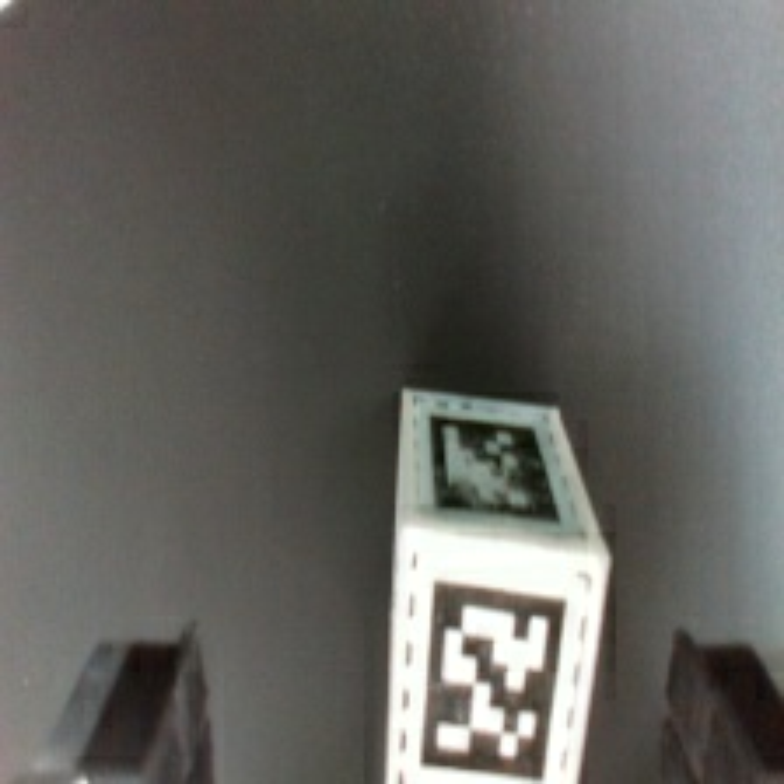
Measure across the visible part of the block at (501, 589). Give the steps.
Actual span ≈ 3.1 cm
Edge pixels: (393, 585), (602, 594)
Span in pixels = √((602 − 393)² + (594 − 585)²) = 209 px
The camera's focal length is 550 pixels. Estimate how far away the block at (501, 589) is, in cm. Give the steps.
Depth = focal length × actual span ÷ span in pixels = 550 × 3.1 ÷ 209 = 8.2 cm
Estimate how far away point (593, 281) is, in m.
0.104
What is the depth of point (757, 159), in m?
0.099
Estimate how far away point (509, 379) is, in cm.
10.8
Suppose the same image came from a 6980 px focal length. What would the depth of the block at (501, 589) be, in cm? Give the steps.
Depth = focal length × actual span ÷ span in pixels = 6980 × 3.1 ÷ 209 = 103.5 cm
